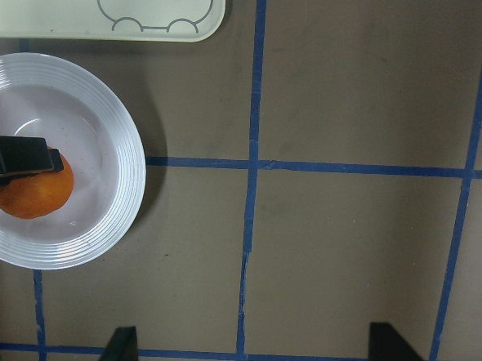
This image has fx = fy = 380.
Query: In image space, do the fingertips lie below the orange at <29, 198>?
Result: yes
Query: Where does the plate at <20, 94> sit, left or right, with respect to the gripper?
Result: left
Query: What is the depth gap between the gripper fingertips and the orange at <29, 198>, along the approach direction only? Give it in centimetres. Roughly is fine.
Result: 20cm
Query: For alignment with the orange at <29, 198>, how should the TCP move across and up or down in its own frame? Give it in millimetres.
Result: 192mm to the left, 34mm up
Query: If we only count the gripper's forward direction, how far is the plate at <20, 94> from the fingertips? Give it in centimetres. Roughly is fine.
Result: 23cm
